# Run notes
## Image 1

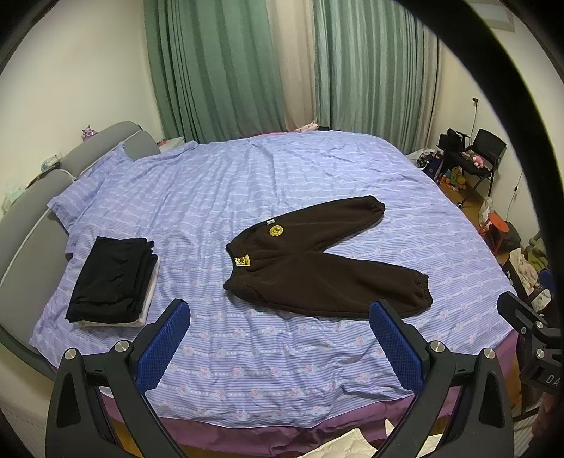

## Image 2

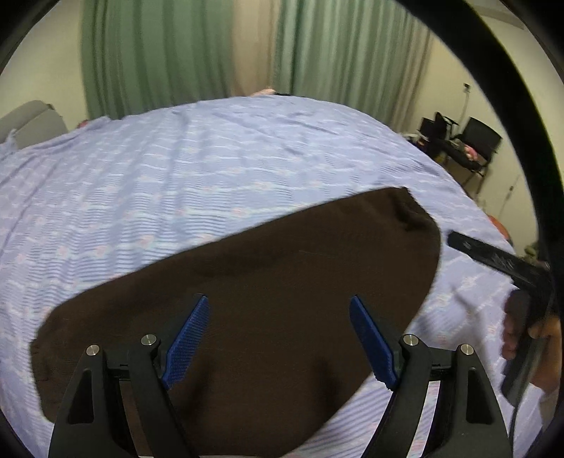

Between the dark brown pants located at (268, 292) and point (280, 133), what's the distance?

about 45.3 centimetres

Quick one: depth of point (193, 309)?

about 8.9 centimetres

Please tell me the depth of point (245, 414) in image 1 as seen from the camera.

about 33.6 centimetres

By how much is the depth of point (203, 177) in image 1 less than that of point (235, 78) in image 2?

34.0 centimetres

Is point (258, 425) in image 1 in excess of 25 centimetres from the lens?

yes

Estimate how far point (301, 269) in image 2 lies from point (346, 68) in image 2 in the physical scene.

about 206.1 centimetres

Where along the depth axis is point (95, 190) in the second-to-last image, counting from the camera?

about 83.6 centimetres

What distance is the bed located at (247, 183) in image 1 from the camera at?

about 92.0 centimetres

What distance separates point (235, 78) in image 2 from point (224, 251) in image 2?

about 178.4 centimetres

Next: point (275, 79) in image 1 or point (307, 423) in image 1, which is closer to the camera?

point (307, 423) in image 1

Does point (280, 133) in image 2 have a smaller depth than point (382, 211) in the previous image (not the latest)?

yes

